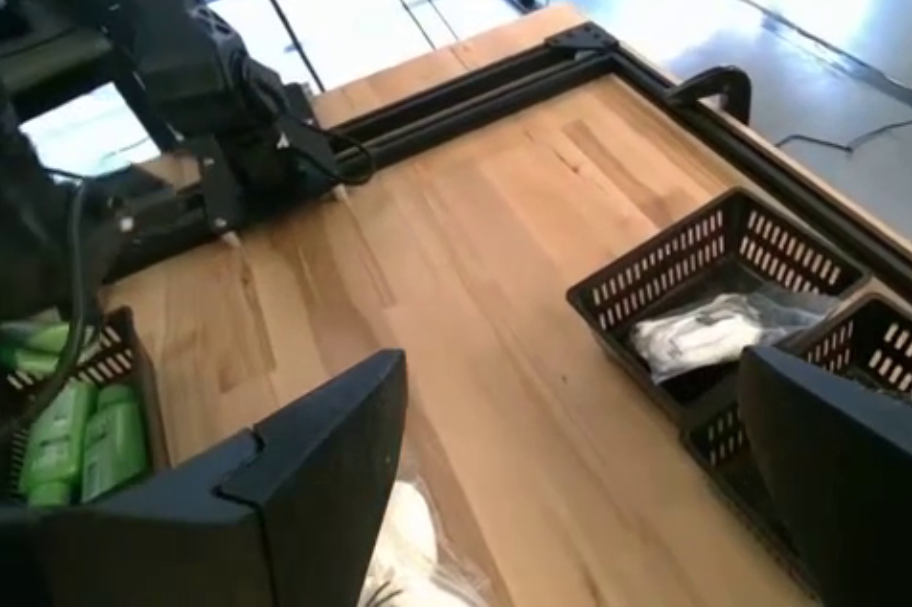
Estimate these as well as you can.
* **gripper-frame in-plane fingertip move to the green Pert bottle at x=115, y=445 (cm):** left: 28 and down: 19
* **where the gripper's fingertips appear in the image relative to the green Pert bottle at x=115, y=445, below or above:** above
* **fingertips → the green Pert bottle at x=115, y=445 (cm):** 41
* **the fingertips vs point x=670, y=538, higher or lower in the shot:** higher
